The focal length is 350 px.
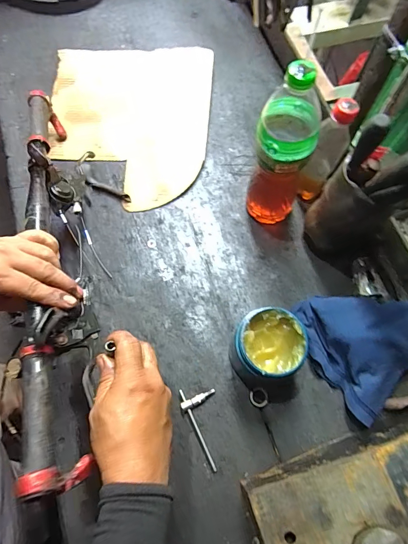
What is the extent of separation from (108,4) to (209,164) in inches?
19.67

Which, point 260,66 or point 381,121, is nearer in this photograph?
point 381,121

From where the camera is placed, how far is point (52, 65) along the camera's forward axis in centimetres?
73.8

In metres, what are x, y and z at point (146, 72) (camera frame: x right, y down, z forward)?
(-0.116, -0.408, 0.703)

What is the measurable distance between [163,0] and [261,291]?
2.409ft

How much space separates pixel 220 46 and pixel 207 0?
14.9 cm

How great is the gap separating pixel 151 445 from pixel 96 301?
280 mm

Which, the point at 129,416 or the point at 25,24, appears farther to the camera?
the point at 25,24

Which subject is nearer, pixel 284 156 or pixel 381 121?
pixel 381 121

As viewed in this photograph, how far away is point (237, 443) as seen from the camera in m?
0.48

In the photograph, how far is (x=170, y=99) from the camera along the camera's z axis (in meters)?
0.68

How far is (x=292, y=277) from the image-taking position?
0.56 metres

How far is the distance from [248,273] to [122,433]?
12.60 inches

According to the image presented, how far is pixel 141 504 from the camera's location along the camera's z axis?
30.2 cm

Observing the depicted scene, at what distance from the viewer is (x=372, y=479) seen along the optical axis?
1.194 ft

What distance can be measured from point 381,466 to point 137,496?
25.4 centimetres

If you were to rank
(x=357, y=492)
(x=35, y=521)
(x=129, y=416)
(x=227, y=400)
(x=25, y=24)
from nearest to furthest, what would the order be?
(x=129, y=416) < (x=357, y=492) < (x=227, y=400) < (x=35, y=521) < (x=25, y=24)

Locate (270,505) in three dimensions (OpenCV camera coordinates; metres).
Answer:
(0.074, 0.257, 0.383)

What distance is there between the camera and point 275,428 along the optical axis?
48.4 centimetres

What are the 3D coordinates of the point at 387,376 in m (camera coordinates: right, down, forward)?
(0.254, 0.144, 0.472)

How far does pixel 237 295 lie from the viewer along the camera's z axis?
555mm

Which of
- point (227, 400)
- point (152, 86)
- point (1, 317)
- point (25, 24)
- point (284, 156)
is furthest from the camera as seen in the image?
point (1, 317)

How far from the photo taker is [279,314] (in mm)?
446
